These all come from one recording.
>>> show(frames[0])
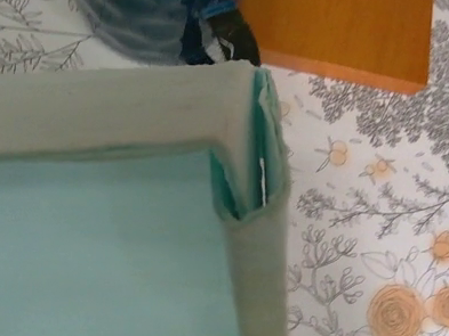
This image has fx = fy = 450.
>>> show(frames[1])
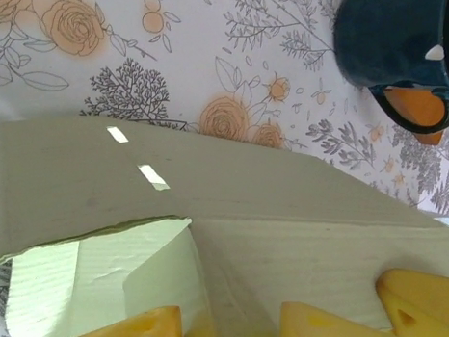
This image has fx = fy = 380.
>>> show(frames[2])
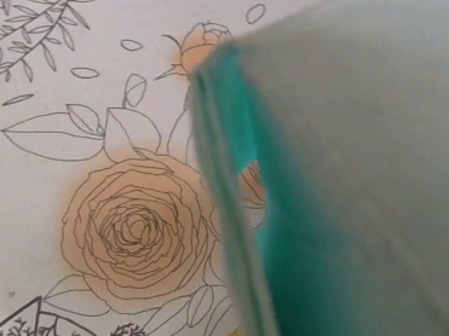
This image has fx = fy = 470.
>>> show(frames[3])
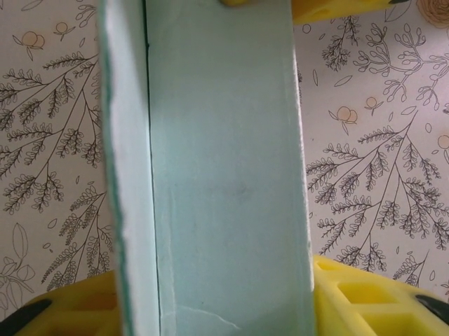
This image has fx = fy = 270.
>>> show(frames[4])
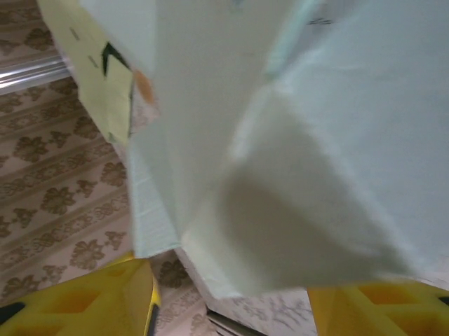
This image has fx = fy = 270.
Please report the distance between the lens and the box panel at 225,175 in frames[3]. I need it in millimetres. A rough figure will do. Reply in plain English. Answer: The box panel at 225,175 in frames[3] lies at roughly 65 millimetres from the camera.
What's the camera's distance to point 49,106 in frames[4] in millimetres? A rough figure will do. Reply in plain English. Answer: The estimated depth of point 49,106 in frames[4] from the camera is 680 millimetres.
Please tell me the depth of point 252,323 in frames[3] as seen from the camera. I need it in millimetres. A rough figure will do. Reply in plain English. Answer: The estimated depth of point 252,323 in frames[3] from the camera is 63 millimetres.
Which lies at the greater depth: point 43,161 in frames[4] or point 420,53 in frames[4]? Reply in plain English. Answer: Of point 43,161 in frames[4] and point 420,53 in frames[4], the one sitting further away is point 43,161 in frames[4].
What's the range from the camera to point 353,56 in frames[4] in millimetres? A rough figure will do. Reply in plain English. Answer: From the look of it, point 353,56 in frames[4] is 103 millimetres from the camera.
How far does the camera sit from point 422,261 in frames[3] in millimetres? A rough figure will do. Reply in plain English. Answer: Point 422,261 in frames[3] lies at roughly 171 millimetres from the camera.
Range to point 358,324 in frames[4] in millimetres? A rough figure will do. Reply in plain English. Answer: Along the camera's viewing axis, point 358,324 in frames[4] is 60 millimetres out.
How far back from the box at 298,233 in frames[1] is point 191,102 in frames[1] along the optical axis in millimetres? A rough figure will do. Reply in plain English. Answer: From the camera, point 191,102 in frames[1] is more distant than the box at 298,233 in frames[1] by 111 millimetres.
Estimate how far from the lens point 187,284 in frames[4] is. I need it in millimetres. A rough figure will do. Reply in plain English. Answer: Along the camera's viewing axis, point 187,284 in frames[4] is 648 millimetres out.
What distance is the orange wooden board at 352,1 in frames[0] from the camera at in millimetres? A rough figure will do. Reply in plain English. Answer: The orange wooden board at 352,1 in frames[0] sits 261 millimetres from the camera.
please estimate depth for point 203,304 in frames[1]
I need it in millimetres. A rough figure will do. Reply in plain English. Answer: Point 203,304 in frames[1] appears at a camera distance of 91 millimetres.
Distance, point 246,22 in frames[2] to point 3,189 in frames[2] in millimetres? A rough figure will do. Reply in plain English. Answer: As the crow flies, point 246,22 in frames[2] to point 3,189 in frames[2] is 84 millimetres.
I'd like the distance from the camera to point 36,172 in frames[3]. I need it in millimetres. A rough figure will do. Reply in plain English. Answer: Measured from the camera, point 36,172 in frames[3] is 162 millimetres away.
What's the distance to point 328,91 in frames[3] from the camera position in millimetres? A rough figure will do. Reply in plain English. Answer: The camera is separated from point 328,91 in frames[3] by 176 millimetres.
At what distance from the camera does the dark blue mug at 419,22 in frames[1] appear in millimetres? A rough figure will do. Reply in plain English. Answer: The camera is separated from the dark blue mug at 419,22 in frames[1] by 242 millimetres.
